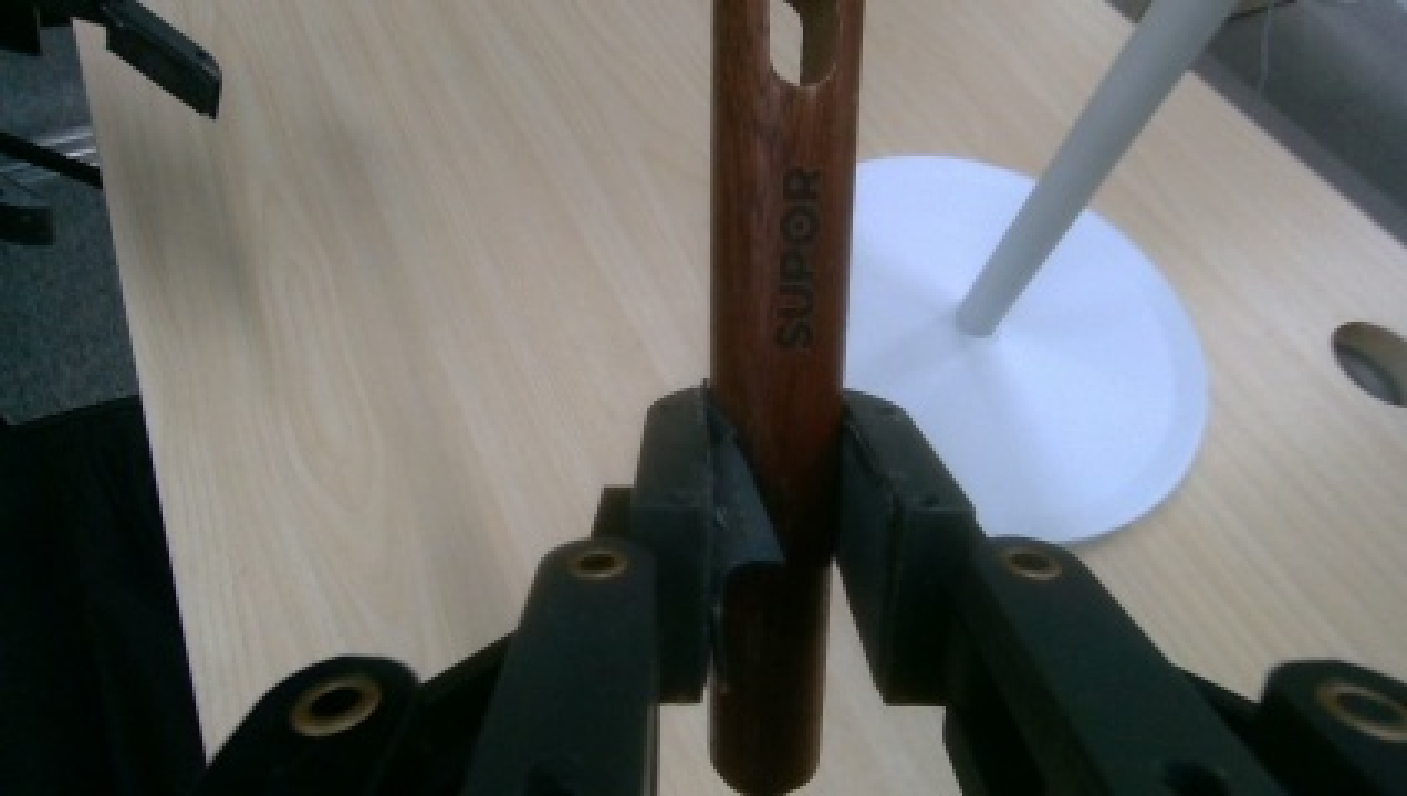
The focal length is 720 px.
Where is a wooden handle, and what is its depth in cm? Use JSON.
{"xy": [784, 124], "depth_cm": 8.4}
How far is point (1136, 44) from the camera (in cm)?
20.4
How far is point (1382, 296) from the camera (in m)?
0.37
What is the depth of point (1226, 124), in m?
0.43
